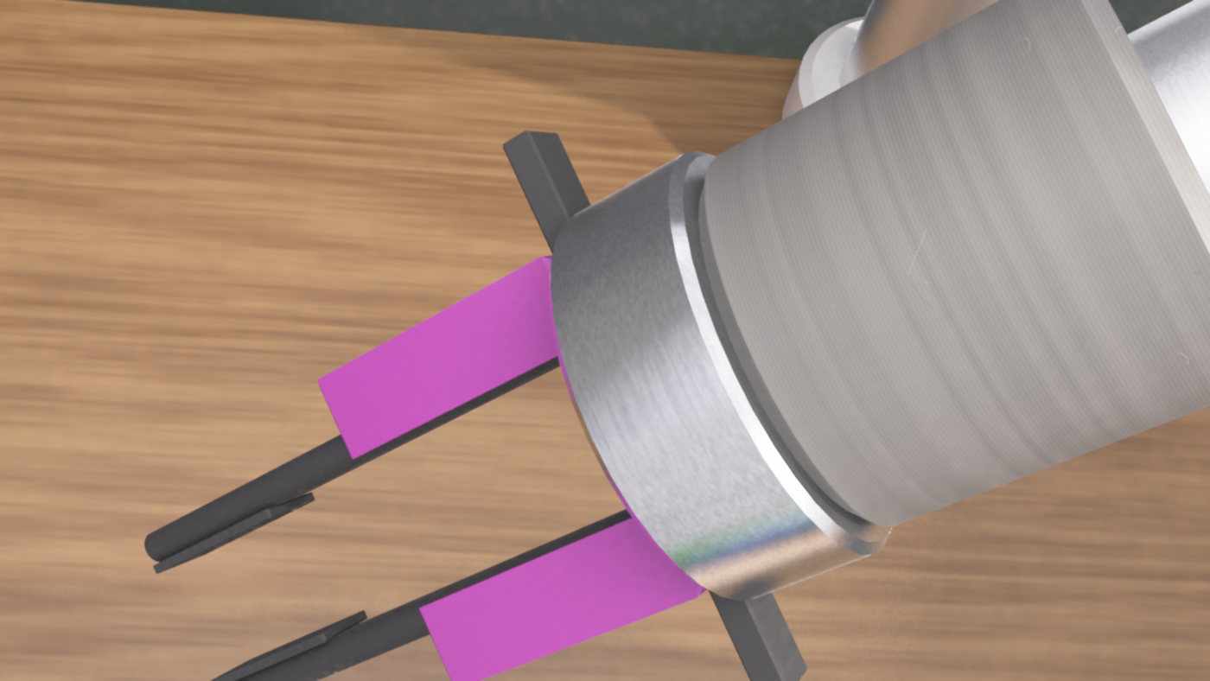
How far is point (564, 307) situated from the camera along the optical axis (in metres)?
0.189

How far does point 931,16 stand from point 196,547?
0.277m

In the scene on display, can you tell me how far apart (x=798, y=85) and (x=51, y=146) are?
278mm

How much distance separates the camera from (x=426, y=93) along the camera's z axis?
0.480 metres

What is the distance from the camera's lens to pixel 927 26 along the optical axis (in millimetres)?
400

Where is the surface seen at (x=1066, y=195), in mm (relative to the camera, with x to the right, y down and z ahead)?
(58, -18, 156)

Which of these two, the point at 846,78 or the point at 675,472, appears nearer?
the point at 675,472

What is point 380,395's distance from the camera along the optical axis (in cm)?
23.1

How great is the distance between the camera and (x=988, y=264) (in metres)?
0.160

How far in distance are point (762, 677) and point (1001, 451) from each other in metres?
0.062

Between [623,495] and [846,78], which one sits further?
[846,78]

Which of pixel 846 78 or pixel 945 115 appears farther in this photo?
pixel 846 78

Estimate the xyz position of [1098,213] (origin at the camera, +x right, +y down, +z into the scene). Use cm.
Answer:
(6.2, -1.6, 15.4)

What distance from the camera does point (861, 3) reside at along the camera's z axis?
547mm

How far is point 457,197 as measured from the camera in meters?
0.464

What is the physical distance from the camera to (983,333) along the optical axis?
0.535 ft

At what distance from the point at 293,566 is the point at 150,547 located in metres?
0.149

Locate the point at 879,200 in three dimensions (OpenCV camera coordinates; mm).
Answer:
(37, -19, 167)

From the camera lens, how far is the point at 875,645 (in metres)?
0.415

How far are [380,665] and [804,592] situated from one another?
143 millimetres
